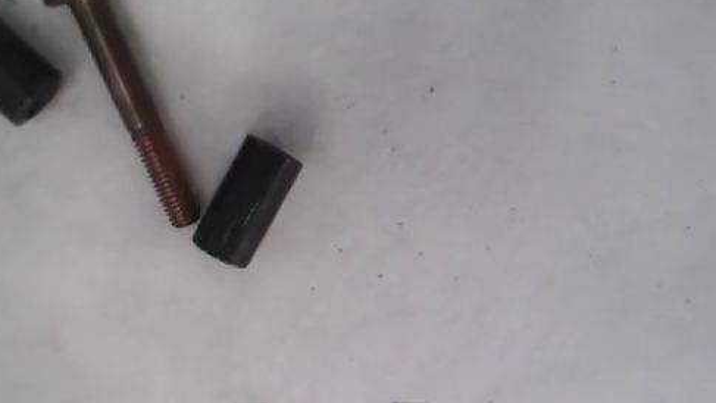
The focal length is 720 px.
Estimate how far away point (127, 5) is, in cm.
19.6
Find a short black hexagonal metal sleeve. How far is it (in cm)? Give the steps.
Pixel: (249, 203)
Opposite edges: (215, 258), (276, 147)
Span in the image = sqrt((276 - 215)^2 + (258 - 147)^2) = 127 px
Physical span ≈ 3.5 cm
Distance from the camera = focal length * physical span / span in the image = 720 * 3.5 / 127 = 19.8 cm
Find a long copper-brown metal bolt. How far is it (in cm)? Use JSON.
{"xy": [119, 83], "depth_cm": 19.0}
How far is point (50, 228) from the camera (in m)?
0.20
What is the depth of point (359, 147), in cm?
21.2
